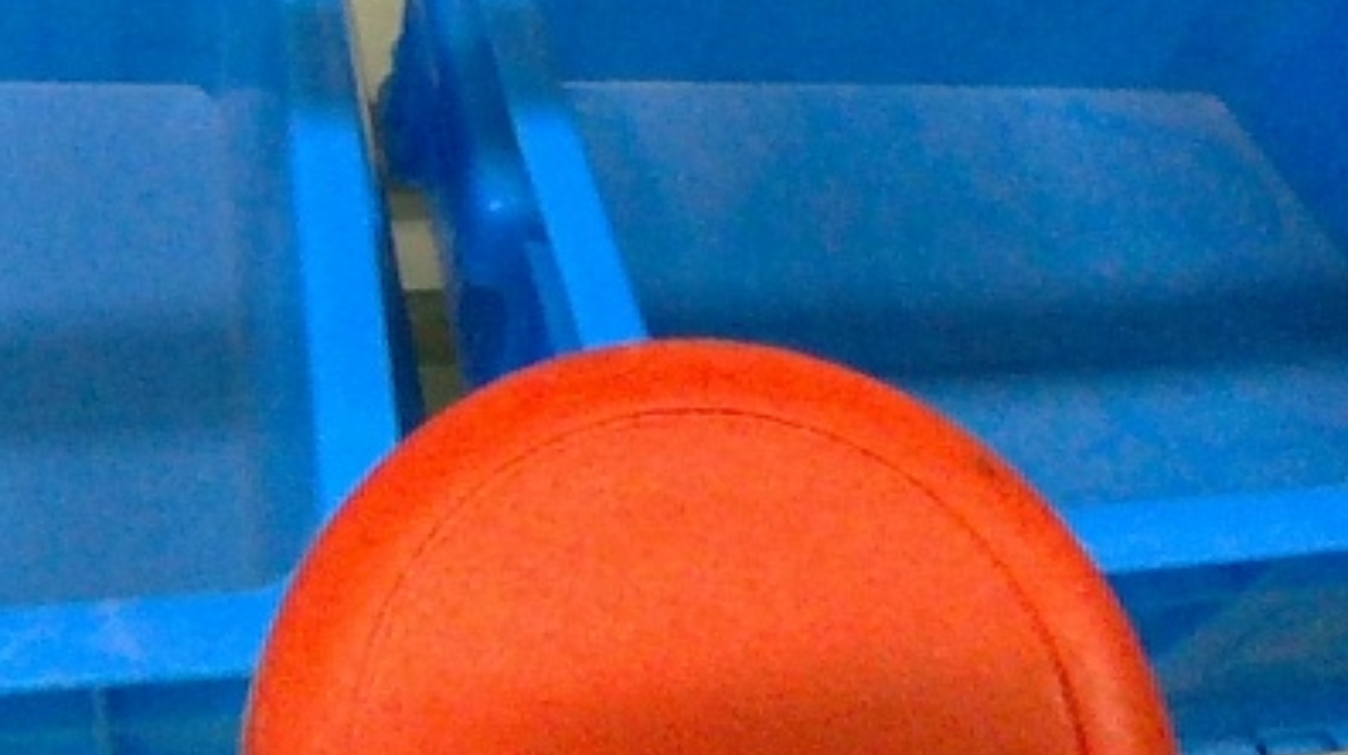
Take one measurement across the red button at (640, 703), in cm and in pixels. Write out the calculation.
Actual size: about 4.3 cm
Edges: (250, 703), (1162, 703)
Size in the image = 1162 - 250 = 912 px
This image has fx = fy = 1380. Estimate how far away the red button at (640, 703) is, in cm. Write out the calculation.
Depth = focal length * actual size / size in the image = 1380 * 4.3 / 912 = 6.5 cm
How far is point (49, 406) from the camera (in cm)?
42.9
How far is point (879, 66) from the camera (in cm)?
59.5
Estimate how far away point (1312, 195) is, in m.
0.61
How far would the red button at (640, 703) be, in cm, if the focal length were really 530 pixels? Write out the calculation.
Depth = focal length * actual size / size in the image = 530 * 4.3 / 912 = 2.5 cm
